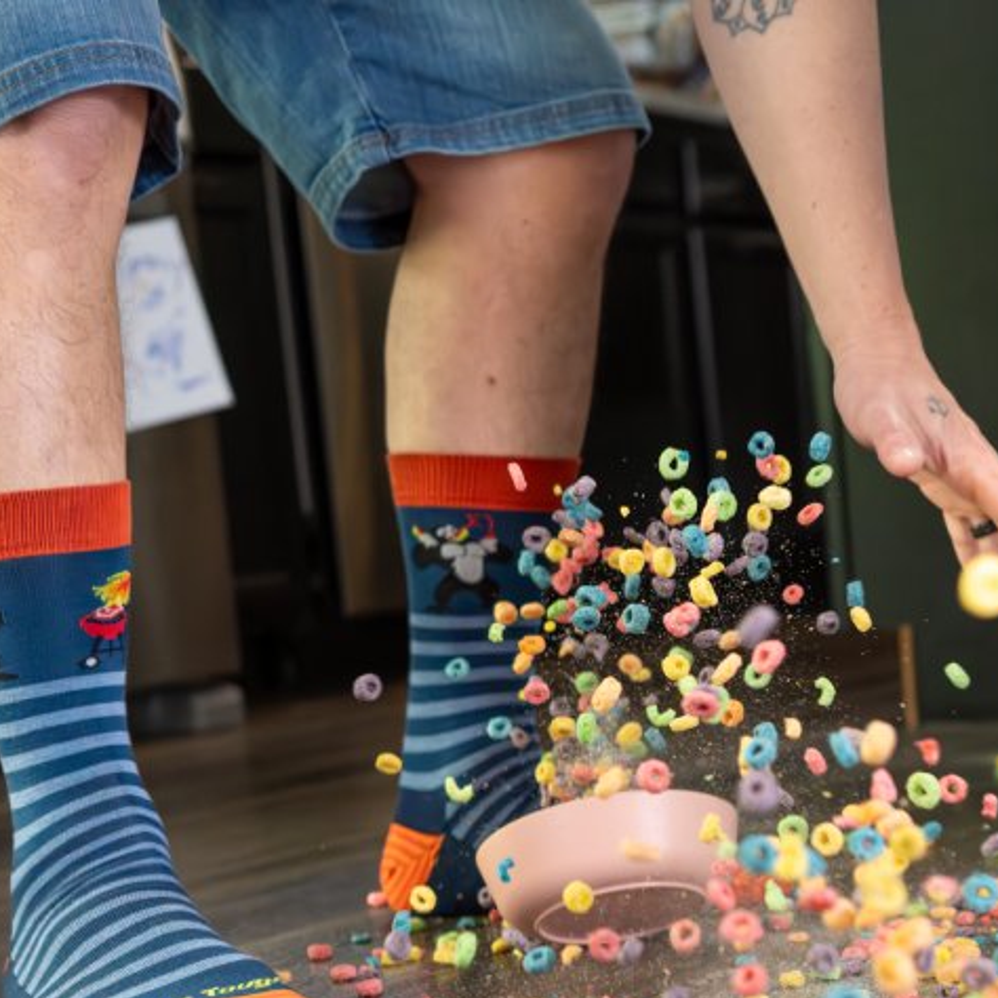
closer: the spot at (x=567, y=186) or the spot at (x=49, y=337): spot at (x=49, y=337)
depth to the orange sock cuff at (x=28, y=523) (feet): 5.7
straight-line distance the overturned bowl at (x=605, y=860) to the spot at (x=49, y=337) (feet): 1.4
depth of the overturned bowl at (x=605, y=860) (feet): 6.0
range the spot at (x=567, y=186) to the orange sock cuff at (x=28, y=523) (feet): 1.6
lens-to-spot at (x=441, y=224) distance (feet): 6.7
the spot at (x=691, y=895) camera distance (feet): 6.1
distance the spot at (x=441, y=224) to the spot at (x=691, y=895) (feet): 1.6
